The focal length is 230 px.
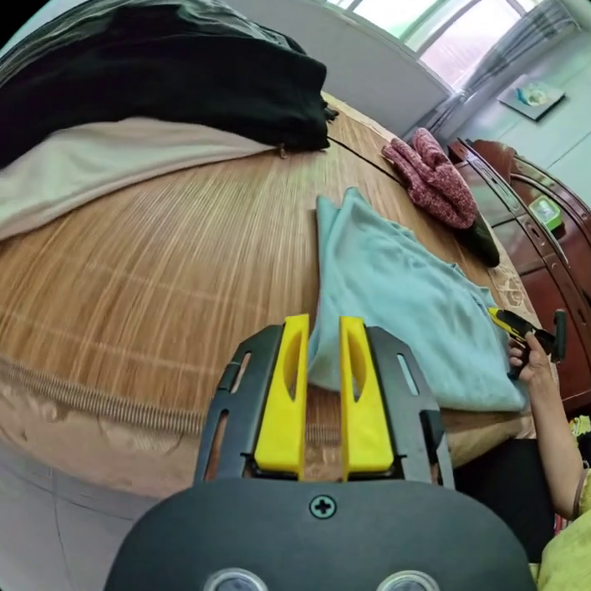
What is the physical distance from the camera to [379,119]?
171.2 centimetres

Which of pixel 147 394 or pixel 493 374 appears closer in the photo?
pixel 147 394

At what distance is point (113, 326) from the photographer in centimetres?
15.8

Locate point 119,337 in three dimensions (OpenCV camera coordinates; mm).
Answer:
(-140, 28, 157)

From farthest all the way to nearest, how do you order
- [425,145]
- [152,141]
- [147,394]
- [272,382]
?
[425,145] → [152,141] → [147,394] → [272,382]

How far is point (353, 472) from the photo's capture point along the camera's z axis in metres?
0.054

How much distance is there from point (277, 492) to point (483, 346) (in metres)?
0.496

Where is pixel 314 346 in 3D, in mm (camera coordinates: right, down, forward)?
(16, 41, 190)

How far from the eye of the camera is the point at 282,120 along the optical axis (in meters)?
0.389

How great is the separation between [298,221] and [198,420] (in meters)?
0.280

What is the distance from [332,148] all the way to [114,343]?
2.142 ft

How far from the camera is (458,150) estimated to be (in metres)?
1.382

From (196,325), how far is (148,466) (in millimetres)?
120

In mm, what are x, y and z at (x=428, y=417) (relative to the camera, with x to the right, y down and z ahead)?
(44, 40, 64)

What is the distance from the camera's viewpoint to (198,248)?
0.236 meters

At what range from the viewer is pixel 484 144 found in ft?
4.152

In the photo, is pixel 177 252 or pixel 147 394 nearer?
pixel 147 394

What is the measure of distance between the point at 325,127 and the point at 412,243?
34.8 centimetres

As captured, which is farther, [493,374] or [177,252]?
[493,374]

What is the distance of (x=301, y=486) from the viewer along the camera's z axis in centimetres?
4.5

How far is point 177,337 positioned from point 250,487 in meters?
0.159

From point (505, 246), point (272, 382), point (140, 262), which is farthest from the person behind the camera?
point (505, 246)

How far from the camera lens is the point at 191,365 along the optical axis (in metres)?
0.172
